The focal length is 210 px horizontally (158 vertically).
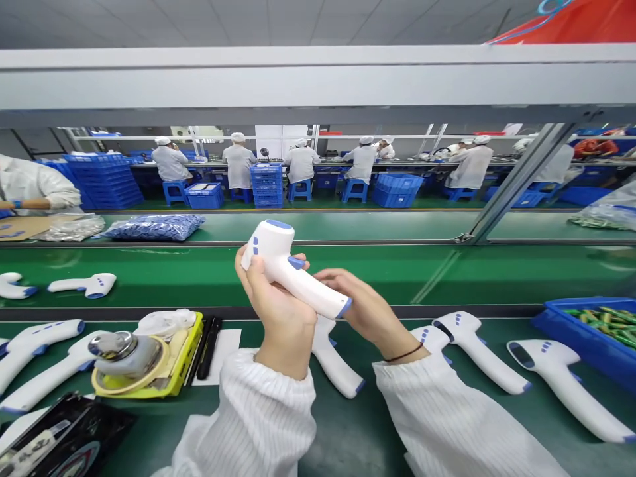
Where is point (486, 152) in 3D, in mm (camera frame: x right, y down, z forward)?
(2940, -2055, 4416)

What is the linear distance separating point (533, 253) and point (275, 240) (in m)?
1.09

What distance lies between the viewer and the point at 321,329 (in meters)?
0.38

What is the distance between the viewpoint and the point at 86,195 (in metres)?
2.73

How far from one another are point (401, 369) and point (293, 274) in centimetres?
18.5

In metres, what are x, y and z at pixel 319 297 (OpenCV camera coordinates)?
(0.000, 0.080, 0.214)

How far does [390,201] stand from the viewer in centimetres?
385.7

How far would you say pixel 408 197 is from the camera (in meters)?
3.81

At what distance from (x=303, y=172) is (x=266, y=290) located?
3356 mm

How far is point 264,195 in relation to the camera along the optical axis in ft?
10.17

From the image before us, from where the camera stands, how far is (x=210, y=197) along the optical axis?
3041mm

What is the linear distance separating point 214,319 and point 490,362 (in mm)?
473

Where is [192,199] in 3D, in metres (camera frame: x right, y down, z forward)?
(-2.129, -0.889, 3.181)

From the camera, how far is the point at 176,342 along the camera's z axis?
11.35 inches

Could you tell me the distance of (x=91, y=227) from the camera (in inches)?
29.33

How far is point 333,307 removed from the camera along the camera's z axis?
0.21 metres
